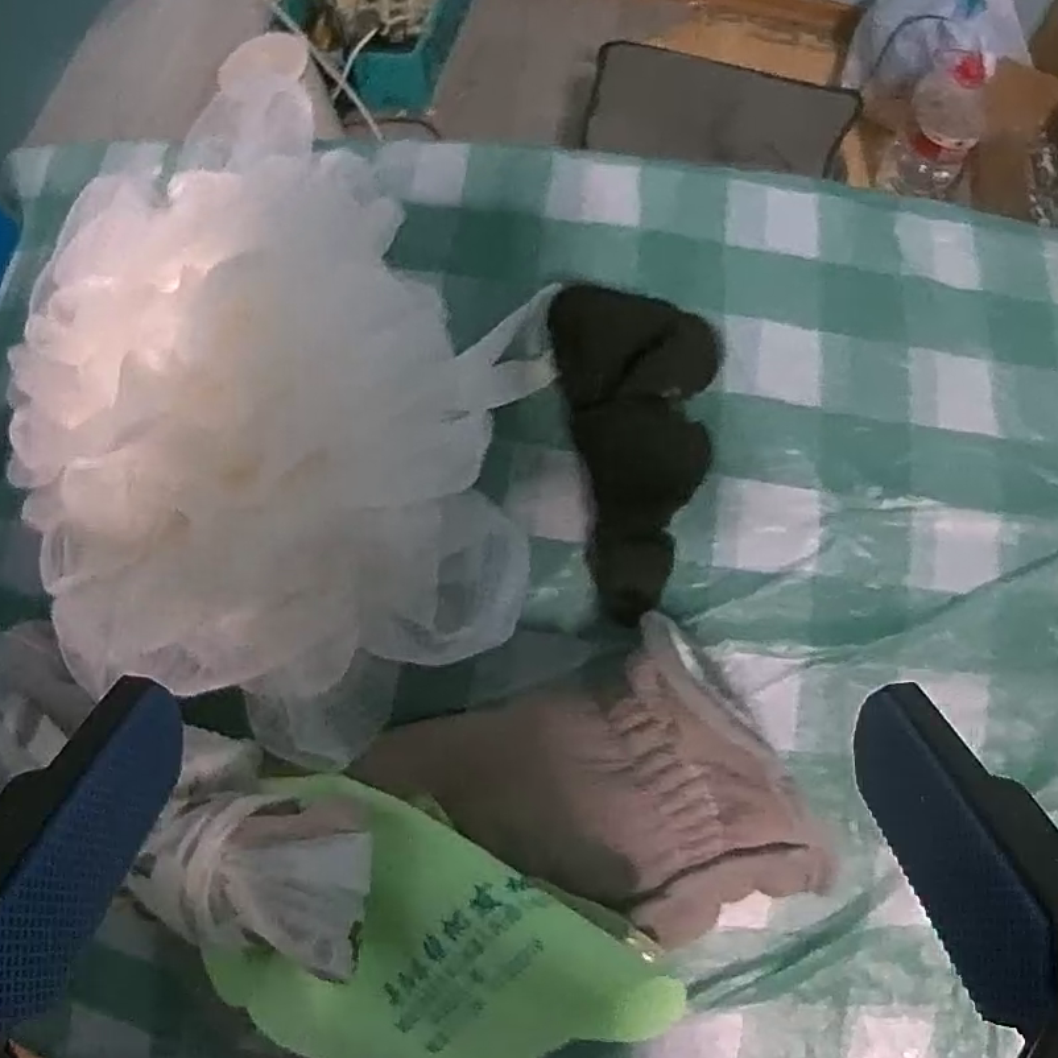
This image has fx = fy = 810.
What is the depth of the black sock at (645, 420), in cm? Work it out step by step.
Physical size ≈ 8.7 cm
Opposite edges: (629, 292), (666, 585)
Apparent size = √((666 − 629)² + (585 − 292)²) = 295 px
Depth = focal length × physical size ÷ apparent size = 810 × 8.7 ÷ 295 = 23.9 cm
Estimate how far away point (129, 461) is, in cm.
18.1
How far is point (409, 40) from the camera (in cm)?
108.2
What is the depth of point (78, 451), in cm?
18.4
